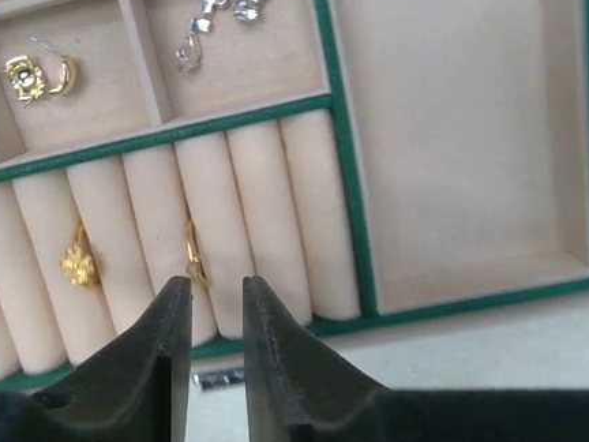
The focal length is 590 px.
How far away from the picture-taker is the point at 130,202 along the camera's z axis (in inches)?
6.60

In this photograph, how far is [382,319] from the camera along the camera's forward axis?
0.177 metres

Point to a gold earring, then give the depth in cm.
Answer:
(40, 78), 16.5 cm

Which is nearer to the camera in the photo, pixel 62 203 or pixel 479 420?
pixel 479 420

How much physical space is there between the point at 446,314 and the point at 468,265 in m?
0.021

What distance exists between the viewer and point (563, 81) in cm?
17.0

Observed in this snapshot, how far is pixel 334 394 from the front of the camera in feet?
0.253

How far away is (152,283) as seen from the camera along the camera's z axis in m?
0.175

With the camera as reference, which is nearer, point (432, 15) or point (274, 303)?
point (274, 303)

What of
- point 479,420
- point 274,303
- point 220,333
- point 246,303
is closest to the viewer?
point 479,420

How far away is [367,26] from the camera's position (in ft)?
0.555

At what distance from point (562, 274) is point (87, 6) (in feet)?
0.509

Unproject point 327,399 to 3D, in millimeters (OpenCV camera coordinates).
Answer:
(4, 22, 75)

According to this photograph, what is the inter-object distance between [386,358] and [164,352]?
6.52 inches

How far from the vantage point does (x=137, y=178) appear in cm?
16.4

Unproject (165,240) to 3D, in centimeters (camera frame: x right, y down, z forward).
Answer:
(-3.8, 0.6, 16.9)

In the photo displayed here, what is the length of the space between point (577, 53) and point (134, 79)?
119 mm

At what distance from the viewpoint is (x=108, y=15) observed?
16.4 cm
